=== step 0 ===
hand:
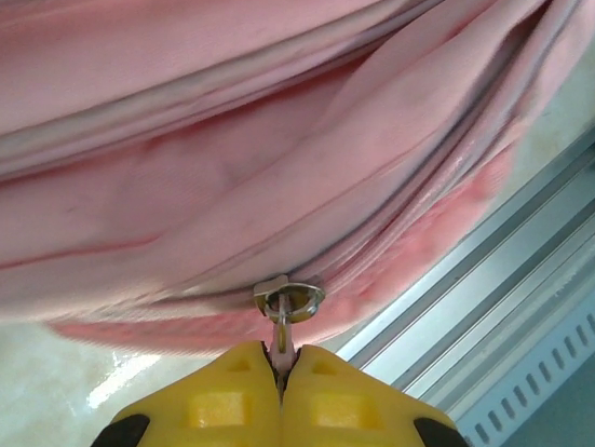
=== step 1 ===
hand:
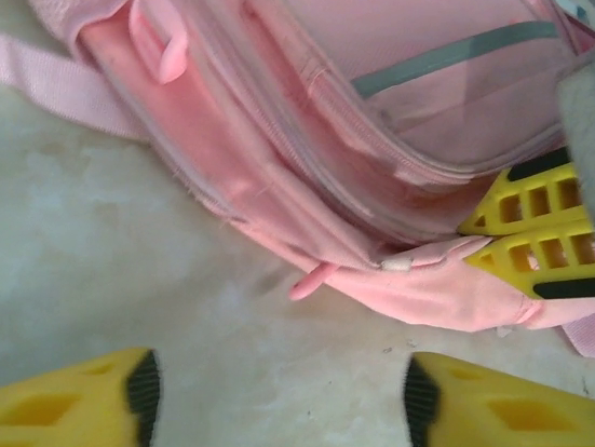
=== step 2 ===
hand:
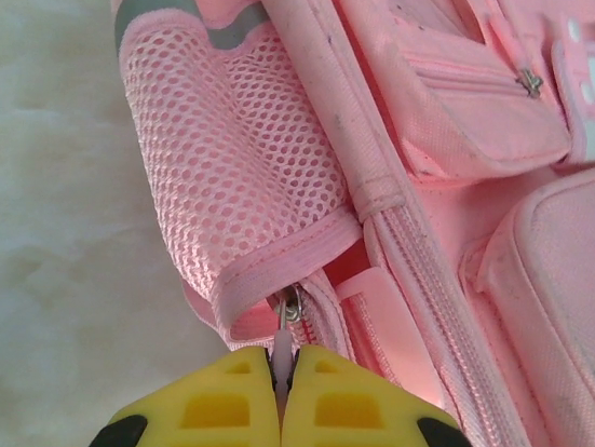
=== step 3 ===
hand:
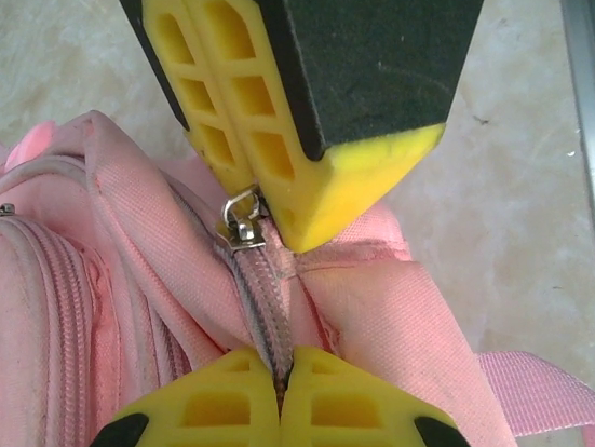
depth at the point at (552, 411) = 124 millimeters.
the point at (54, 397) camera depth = 102 millimeters.
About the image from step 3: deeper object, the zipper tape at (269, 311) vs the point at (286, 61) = The zipper tape at (269, 311).
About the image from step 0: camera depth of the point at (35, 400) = 167 millimeters.
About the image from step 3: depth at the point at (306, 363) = 82 millimeters.
